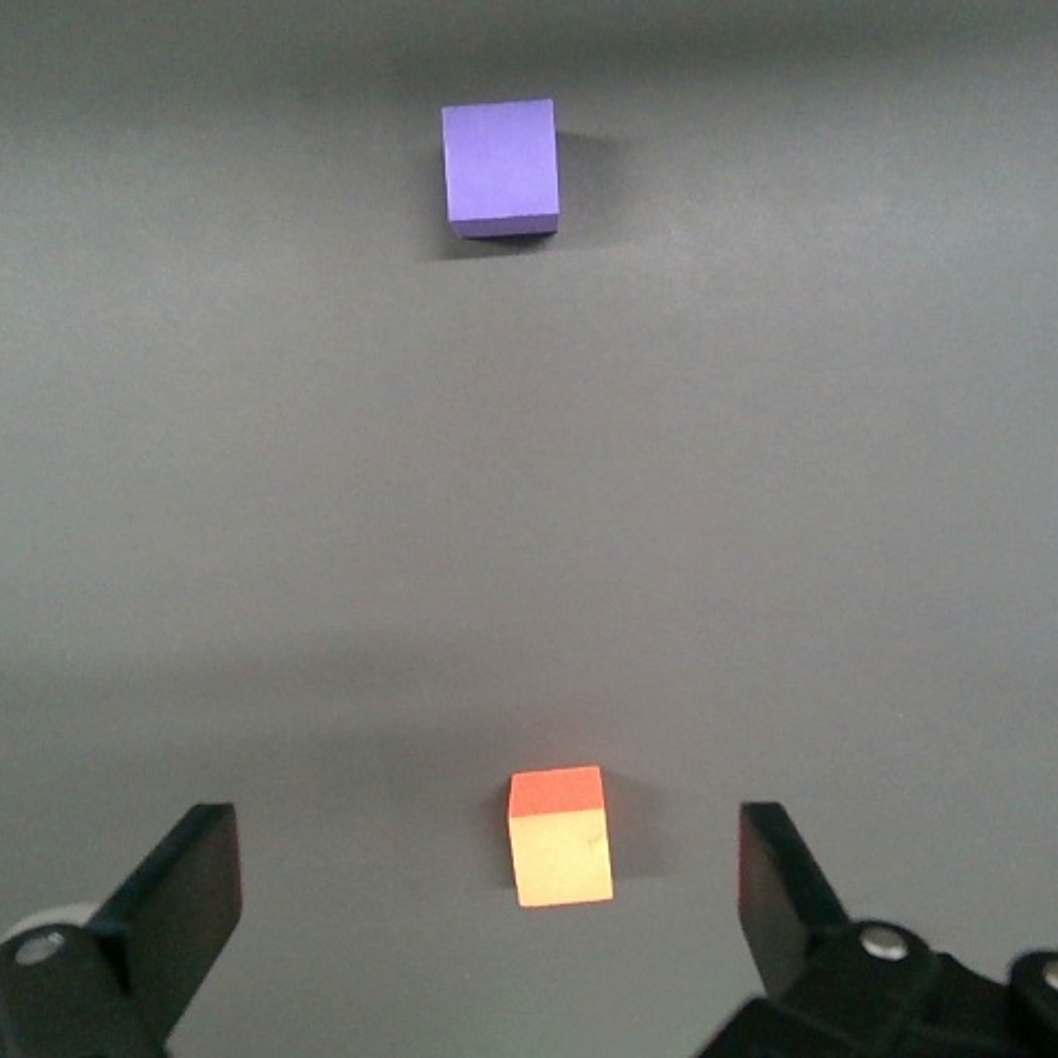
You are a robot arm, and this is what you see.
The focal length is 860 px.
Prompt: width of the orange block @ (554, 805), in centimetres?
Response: Roughly 5.9 cm

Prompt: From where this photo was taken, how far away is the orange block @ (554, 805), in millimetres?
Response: Roughly 542 mm

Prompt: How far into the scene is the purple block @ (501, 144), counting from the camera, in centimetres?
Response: Roughly 46.5 cm

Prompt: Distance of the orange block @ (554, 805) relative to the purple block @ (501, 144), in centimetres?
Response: Roughly 39.5 cm

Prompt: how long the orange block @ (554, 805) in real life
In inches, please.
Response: Roughly 3.3 in

